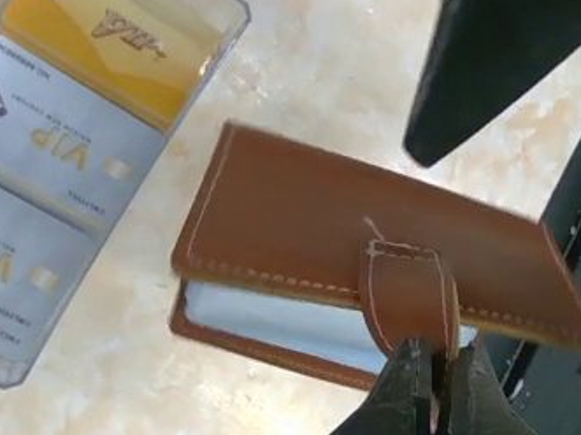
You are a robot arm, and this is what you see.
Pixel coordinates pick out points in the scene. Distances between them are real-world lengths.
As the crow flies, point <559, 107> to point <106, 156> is 27.8 centimeters.
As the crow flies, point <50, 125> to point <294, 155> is 20.5 centimeters.
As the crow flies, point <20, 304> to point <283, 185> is 21.8 centimeters.
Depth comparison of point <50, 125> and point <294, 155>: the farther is point <50, 125>.
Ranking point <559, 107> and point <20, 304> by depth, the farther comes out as point <559, 107>.
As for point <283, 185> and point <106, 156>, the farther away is point <106, 156>.
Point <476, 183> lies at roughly 46.0 centimeters from the camera.
